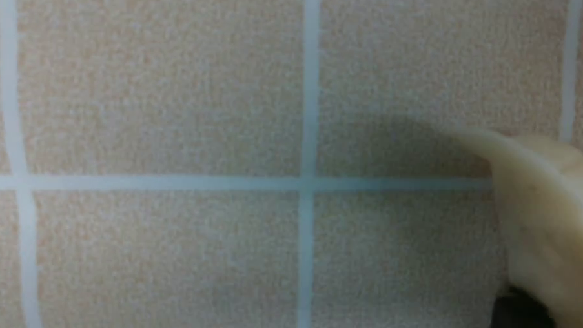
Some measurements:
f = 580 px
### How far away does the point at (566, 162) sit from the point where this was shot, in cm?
10.5 centimeters

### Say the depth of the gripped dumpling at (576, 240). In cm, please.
10.0 centimeters

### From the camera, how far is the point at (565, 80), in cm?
11.0 centimeters

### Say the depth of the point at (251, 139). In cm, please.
10.8 centimeters

